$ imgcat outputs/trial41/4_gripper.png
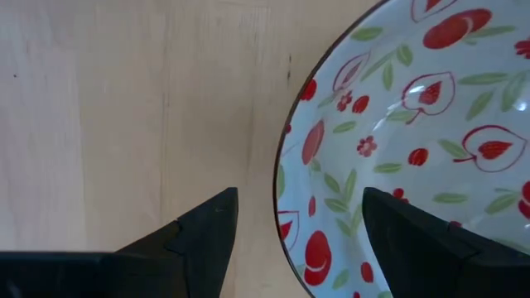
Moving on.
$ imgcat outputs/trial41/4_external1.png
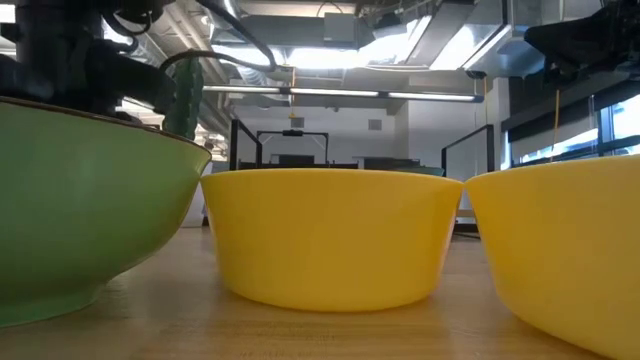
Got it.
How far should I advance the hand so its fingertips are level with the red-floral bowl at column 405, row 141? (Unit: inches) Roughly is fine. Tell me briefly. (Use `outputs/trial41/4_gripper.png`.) About 1 in, forward only.
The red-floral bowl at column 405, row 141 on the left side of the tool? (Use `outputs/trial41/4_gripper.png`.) no
